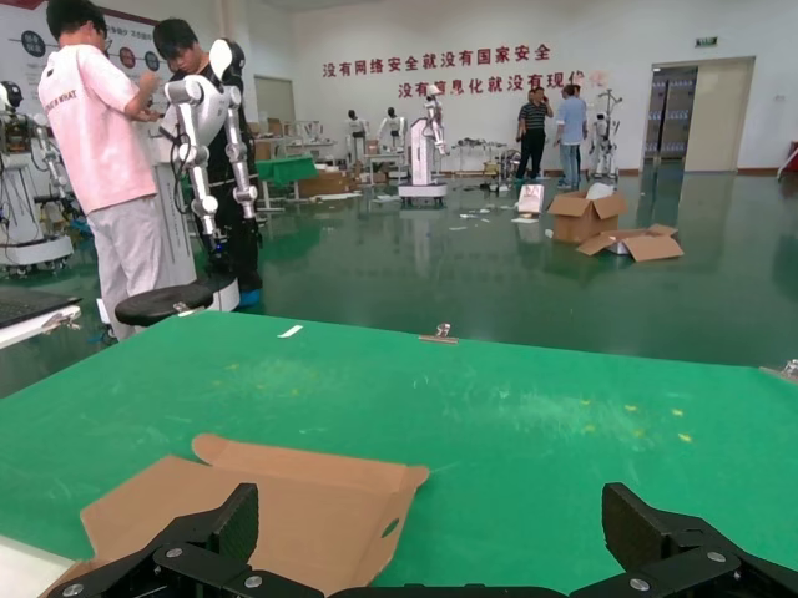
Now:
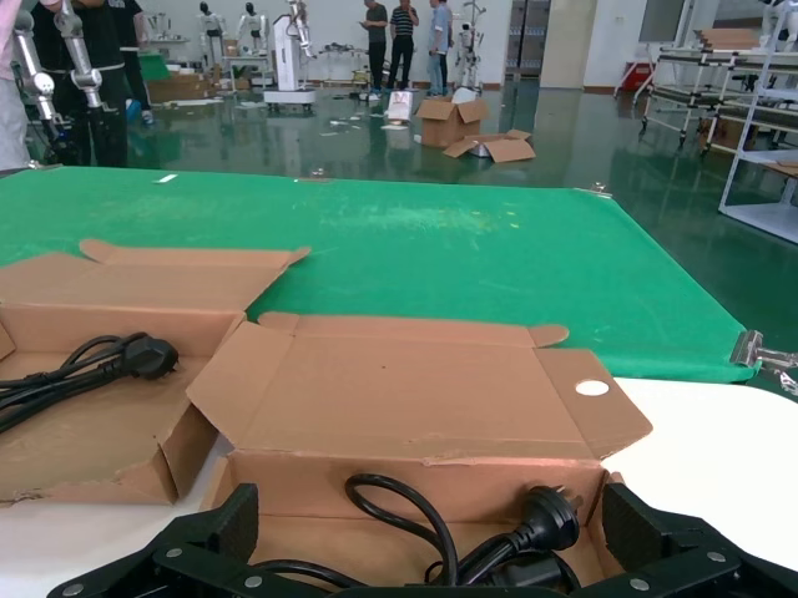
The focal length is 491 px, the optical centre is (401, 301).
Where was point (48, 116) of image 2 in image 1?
[209, 231]
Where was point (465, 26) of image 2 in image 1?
[600, 116]
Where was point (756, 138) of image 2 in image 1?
out of view
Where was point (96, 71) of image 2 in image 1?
[253, 188]
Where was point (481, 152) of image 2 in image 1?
[620, 250]
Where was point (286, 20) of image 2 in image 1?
[422, 123]
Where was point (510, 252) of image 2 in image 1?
[684, 493]
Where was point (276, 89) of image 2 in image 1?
[410, 182]
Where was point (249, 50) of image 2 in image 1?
[388, 148]
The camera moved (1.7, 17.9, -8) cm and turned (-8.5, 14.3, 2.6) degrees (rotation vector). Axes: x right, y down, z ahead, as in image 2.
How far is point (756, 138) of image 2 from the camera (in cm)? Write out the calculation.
Same point in image 1: out of view, so can't triangulate
Estimated depth ~ 315.2 cm
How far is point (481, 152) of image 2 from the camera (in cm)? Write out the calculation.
Same point in image 1: (620, 250)
Lens distortion: small
Corrected for the turn = (620, 250) rotated by (8.5, -14.3, -2.6) degrees = (485, 174)
Disparity in y = 174 - 152 = 22 px
Pixels from centre = 174 - 301 = -127 px
Depth = (focal length * move down - pixels from centre * move ahead) / disparity = (491 * 17.9 - (-127) * (-8)) / 22 = (8788.9 - 1016) / 22 = 7772.9 / 22 = 353.3 cm
